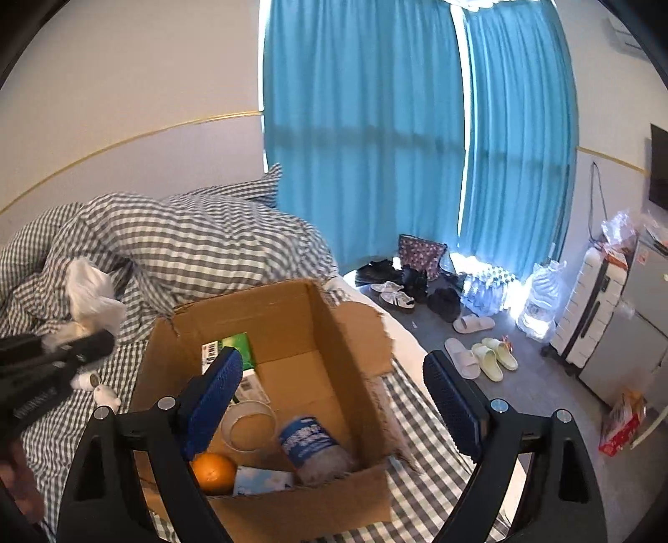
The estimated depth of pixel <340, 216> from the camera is 163.8 cm.
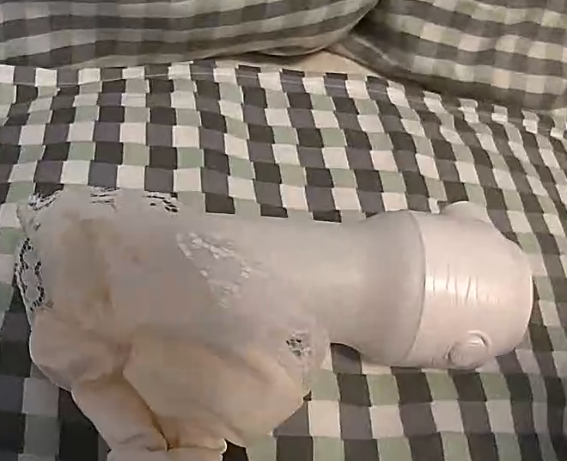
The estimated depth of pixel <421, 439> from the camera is 13.5 cm.
